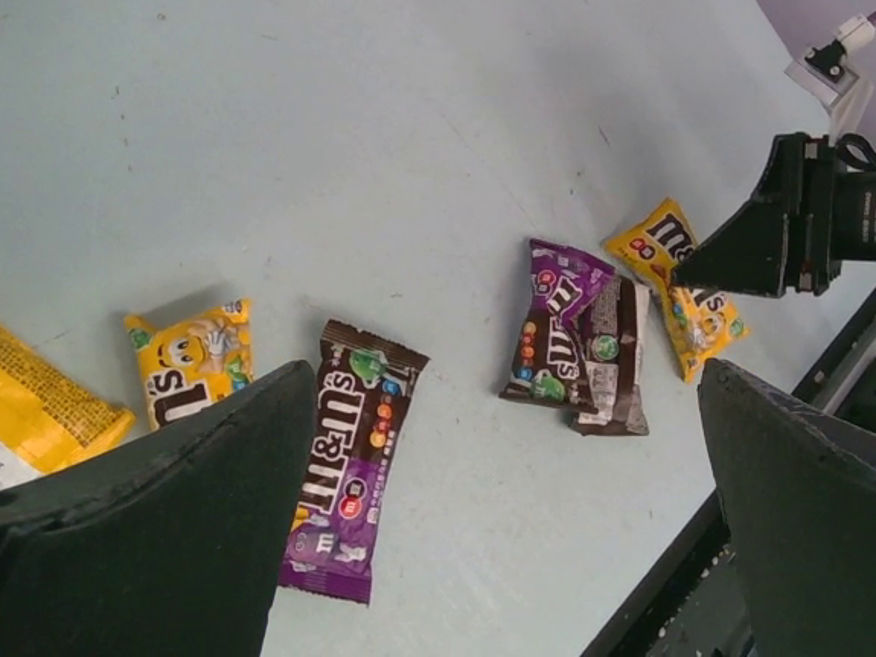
**Question:** Someone facing the camera is told to glance toward the yellow candy bag at pixel x=701, y=314. With 12 o'clock straight ahead, should they glance nearer 9 o'clock or 3 o'clock?
**Answer:** 9 o'clock

**Question:** If you covered the half of the photo that does show the yellow packet at pixel x=0, y=413, which half would stay visible, left or right?
**Answer:** Right

